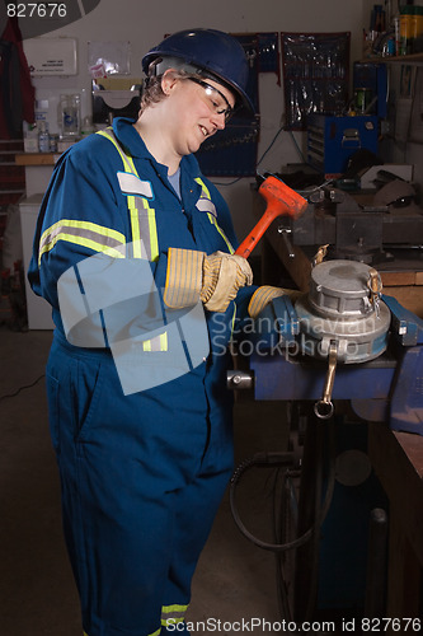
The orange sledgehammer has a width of 0.13 meters.
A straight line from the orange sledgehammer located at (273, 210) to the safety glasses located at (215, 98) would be 0.37 meters long.
